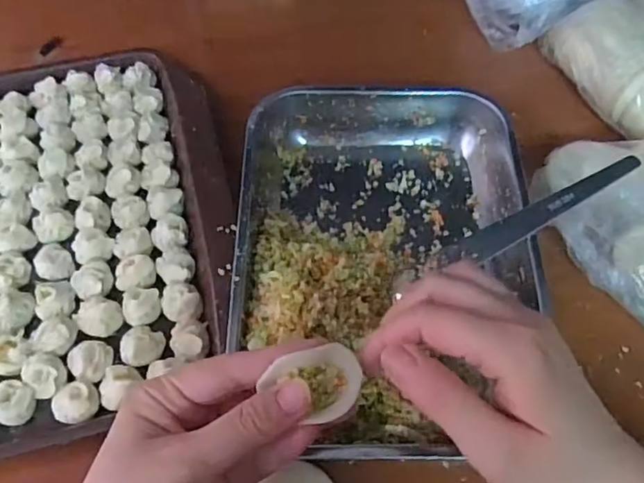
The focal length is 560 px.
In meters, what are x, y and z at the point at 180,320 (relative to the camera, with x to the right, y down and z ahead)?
(-0.087, 0.049, 0.346)

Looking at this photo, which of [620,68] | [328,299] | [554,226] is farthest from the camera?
[620,68]

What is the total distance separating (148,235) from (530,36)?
35.0 cm

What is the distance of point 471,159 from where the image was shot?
0.419 m

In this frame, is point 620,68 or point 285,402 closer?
point 285,402

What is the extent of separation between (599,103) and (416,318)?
0.293 m

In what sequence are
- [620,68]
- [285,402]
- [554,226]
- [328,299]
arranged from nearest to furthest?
[285,402] → [328,299] → [554,226] → [620,68]

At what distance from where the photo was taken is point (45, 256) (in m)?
0.364

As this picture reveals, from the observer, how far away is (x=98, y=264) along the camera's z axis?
14.28 inches

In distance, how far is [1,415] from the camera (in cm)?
31.7

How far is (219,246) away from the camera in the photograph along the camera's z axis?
356mm

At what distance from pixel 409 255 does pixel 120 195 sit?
0.680ft

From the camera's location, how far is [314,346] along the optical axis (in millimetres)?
254

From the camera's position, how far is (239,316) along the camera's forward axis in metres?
0.324

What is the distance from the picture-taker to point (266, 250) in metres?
0.357

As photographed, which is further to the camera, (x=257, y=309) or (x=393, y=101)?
(x=393, y=101)

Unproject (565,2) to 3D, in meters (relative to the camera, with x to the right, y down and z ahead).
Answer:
(0.202, -0.198, 0.463)

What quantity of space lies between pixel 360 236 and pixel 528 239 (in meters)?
0.109

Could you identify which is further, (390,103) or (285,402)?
(390,103)

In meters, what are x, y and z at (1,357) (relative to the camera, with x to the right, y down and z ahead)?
(-0.189, 0.068, 0.329)

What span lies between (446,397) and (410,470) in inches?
4.22

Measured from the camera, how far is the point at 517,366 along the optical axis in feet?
0.755

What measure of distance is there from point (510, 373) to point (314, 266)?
147 millimetres
